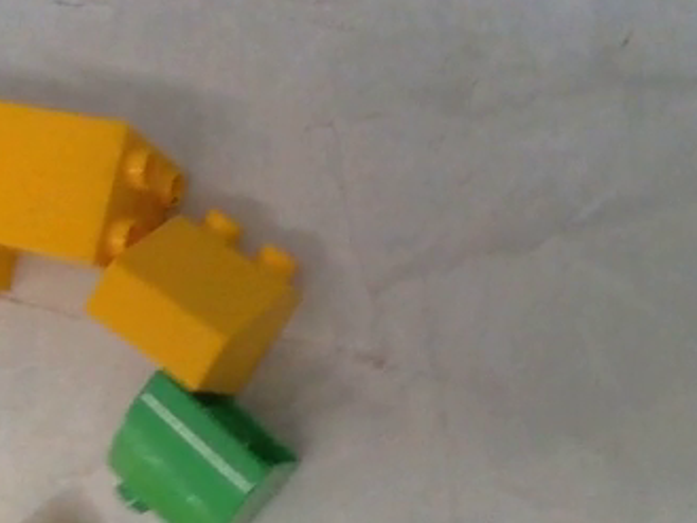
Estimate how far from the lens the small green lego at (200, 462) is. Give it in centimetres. Approx. 16.4 centimetres.
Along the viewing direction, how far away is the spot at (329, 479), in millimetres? Approx. 189 millimetres.
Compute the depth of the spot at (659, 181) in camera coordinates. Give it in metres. Approx. 0.190 metres.
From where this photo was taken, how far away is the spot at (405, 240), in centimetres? Approx. 19.6 centimetres.
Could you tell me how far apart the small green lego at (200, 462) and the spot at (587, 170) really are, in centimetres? Approx. 10.5 centimetres.
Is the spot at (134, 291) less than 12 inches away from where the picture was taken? Yes.
